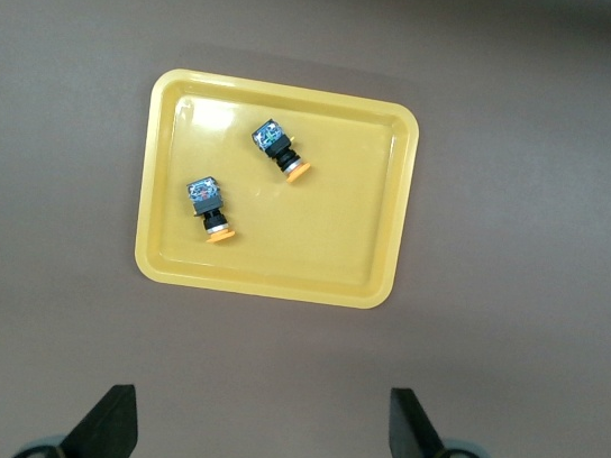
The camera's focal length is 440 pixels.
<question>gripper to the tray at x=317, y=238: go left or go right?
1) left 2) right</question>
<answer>2</answer>
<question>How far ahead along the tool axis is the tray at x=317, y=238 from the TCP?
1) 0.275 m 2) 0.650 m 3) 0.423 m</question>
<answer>3</answer>
